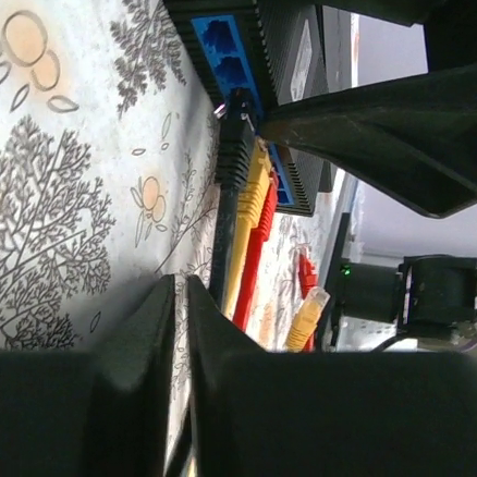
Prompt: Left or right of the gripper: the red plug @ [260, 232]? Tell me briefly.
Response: Looks like right.

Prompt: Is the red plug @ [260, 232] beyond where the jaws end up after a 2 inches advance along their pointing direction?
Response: no

